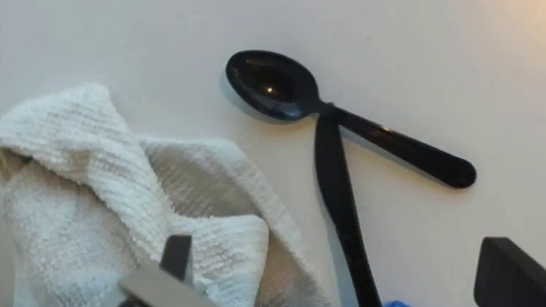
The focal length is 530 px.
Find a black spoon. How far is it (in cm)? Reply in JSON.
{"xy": [274, 83], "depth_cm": 32.4}
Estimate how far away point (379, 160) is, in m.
0.317
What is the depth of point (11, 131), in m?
0.317
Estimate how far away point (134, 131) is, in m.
0.350
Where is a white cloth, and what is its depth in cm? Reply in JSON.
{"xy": [109, 190], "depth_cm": 29.8}
